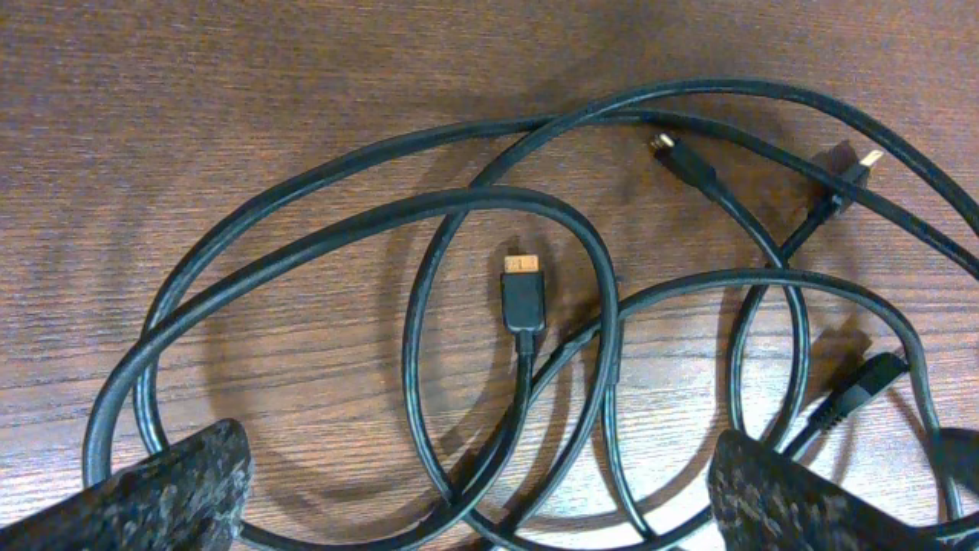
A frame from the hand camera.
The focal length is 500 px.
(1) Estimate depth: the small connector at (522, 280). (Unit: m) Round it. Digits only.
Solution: 0.18
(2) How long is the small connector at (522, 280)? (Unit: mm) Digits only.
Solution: 35
